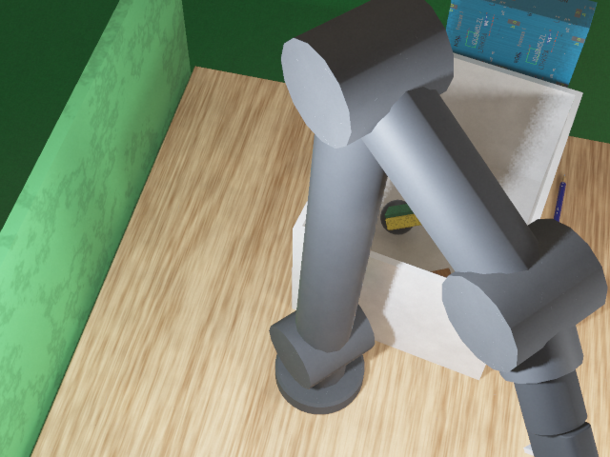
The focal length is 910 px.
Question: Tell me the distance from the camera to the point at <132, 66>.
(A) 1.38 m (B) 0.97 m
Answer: A

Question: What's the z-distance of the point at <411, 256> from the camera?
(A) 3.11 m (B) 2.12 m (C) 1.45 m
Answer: C

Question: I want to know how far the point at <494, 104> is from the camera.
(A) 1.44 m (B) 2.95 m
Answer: A

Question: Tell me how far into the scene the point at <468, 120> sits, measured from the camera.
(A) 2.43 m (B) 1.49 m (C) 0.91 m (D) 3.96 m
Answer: B

